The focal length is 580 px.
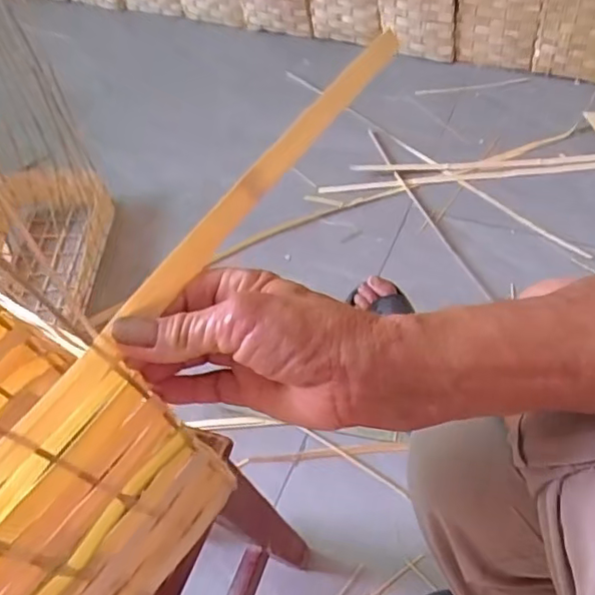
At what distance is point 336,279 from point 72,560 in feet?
2.351

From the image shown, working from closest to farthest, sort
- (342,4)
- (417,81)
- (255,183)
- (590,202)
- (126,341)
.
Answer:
(126,341), (255,183), (590,202), (417,81), (342,4)

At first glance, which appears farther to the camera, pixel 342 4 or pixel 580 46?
pixel 342 4

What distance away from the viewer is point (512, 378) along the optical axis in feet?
0.838

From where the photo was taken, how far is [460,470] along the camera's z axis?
0.365 m

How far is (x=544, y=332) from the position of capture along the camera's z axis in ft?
0.829

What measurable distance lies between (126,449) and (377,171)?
938mm

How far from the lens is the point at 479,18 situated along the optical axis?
49.10 inches

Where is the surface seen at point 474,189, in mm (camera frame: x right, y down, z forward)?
(346, -208, 1079)

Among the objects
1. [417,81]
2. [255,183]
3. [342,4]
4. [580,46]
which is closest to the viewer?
[255,183]

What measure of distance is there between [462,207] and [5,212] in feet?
2.721

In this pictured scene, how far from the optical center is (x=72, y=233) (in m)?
1.201

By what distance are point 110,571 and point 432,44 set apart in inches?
51.81

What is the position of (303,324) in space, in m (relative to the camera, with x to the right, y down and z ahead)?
(0.005, 0.012, 0.265)

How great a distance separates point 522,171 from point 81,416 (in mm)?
1018

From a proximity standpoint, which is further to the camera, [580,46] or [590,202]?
[580,46]

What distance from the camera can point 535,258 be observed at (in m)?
0.967

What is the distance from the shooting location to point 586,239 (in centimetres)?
97.3

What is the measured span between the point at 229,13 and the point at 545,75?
2.824ft

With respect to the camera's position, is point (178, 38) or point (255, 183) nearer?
point (255, 183)

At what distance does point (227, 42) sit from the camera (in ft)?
5.193

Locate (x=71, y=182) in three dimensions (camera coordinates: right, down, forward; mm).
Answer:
(-411, -216, 1210)

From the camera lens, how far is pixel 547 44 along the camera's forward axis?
1.193 meters
